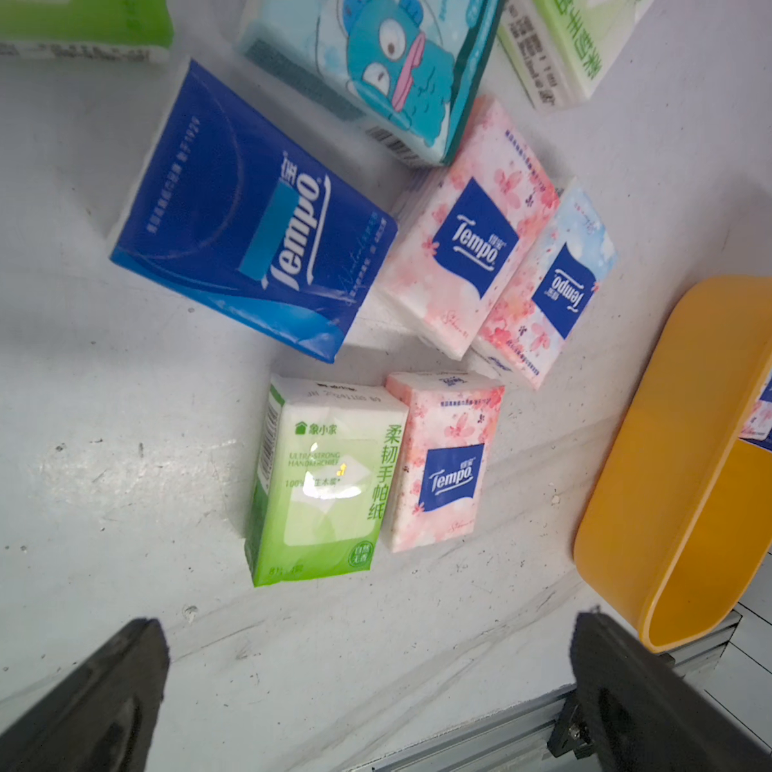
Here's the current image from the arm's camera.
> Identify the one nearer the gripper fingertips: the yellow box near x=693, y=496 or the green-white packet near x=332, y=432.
green-white packet
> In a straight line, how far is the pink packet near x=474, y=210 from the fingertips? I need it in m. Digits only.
0.129
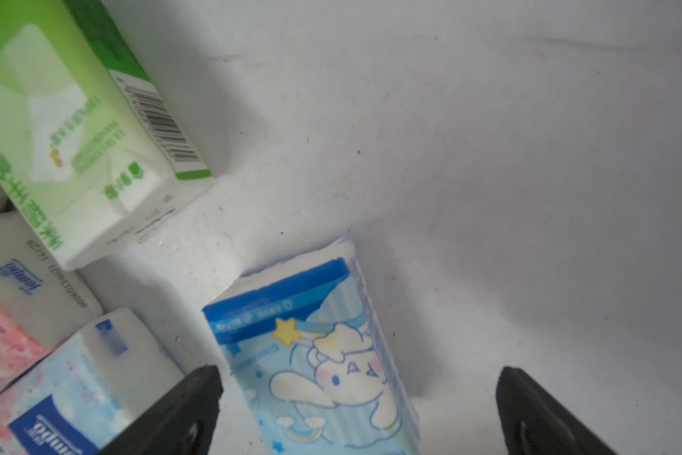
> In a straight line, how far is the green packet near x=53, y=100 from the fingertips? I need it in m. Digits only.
0.119
